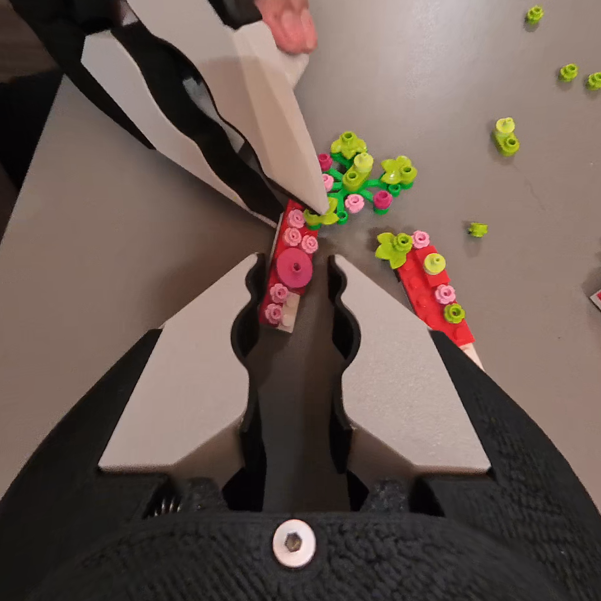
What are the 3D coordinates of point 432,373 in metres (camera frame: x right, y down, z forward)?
(0.030, 0.016, 0.083)

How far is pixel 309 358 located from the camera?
0.146 m

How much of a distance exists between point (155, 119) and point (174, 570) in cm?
14.4

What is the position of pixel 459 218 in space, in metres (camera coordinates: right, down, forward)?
(0.069, -0.036, 0.159)

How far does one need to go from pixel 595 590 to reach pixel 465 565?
0.018 metres

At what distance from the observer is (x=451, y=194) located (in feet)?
0.531

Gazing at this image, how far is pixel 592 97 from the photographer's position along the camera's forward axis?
0.172 metres

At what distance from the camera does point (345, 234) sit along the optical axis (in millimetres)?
159

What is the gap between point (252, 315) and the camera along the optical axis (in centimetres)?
10.8

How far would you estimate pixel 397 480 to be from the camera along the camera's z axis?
0.203 ft

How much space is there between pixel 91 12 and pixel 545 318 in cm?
20.3

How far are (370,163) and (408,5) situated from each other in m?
0.111

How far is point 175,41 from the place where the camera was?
0.111 meters

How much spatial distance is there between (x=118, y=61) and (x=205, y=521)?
0.148m

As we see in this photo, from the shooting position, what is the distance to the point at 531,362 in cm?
14.1

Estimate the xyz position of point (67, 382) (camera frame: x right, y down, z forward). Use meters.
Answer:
(-0.094, 0.033, 0.147)

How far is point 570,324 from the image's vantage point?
144 millimetres
